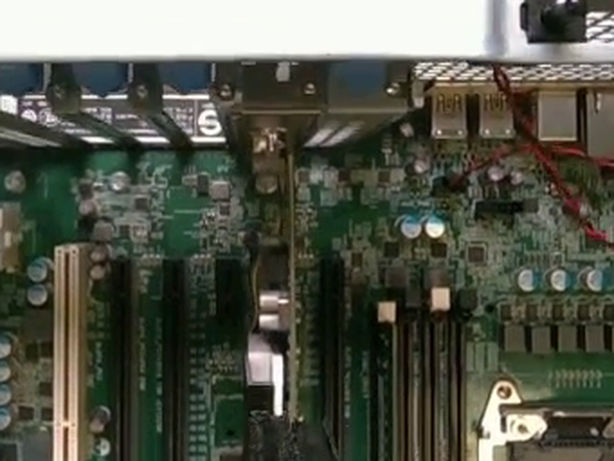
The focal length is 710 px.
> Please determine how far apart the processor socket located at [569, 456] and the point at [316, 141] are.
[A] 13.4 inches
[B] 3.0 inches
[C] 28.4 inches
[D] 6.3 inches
[D]
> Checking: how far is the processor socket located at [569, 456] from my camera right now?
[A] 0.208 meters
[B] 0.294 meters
[B]
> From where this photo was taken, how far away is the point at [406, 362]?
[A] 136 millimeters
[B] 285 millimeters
[B]
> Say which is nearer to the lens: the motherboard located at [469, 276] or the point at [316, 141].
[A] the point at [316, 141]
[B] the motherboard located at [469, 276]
[A]
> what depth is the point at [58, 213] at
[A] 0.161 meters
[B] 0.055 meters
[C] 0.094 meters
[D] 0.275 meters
[D]
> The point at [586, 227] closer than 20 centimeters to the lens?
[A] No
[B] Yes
[A]
